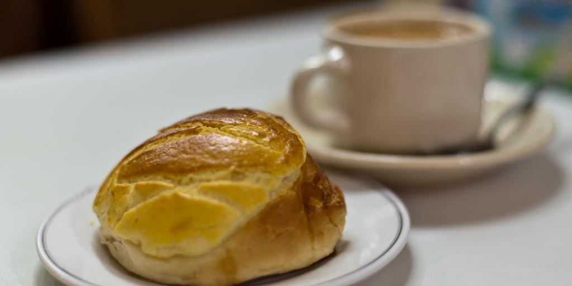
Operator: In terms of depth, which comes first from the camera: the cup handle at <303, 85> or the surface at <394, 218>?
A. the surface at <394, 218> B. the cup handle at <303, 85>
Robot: A
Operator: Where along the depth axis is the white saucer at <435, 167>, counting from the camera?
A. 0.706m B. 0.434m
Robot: B
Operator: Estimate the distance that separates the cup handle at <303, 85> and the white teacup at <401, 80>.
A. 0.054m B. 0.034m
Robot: A
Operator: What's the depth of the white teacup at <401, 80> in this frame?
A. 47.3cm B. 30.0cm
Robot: A
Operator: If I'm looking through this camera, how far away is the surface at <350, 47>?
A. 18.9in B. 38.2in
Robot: A
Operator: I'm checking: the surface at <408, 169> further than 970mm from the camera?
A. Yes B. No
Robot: B
